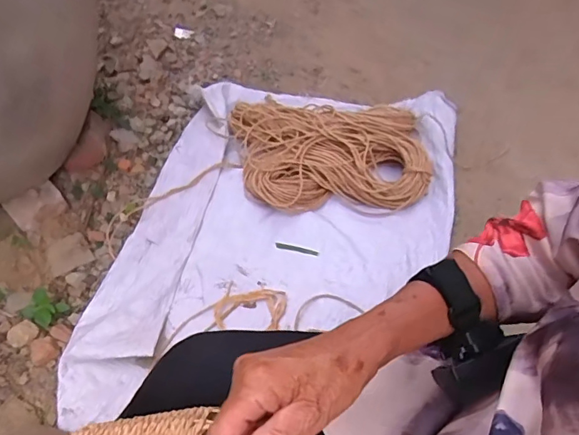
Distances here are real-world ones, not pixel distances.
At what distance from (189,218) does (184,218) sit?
0.041 ft

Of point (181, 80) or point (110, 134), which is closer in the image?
point (110, 134)

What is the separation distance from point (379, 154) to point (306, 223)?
0.856 feet

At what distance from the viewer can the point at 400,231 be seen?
3.729 ft

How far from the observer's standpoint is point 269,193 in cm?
115.2

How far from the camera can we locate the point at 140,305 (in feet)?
3.19

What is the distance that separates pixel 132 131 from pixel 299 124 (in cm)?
46.3

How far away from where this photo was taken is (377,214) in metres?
1.17

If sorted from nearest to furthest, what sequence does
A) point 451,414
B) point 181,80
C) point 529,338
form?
1. point 529,338
2. point 451,414
3. point 181,80

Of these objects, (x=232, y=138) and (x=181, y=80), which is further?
(x=181, y=80)

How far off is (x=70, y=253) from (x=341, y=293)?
0.62 m

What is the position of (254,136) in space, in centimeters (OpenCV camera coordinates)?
(-9.4, -20.4, 130.5)

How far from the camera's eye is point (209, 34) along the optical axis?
1.78 meters

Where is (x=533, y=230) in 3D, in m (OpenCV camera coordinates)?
(0.183, 0.012, 0.368)

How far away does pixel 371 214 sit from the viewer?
3.859 ft

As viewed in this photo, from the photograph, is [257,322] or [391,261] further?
[391,261]

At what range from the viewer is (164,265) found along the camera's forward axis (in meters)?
1.07

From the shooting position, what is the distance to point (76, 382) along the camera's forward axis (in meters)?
0.87

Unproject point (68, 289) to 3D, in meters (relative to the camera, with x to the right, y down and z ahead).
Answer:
(-0.489, 0.162, 1.035)

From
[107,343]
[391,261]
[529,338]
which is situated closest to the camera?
[529,338]

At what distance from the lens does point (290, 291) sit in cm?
103.4

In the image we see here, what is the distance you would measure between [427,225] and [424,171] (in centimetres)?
13.3

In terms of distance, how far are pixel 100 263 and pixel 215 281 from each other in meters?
0.27
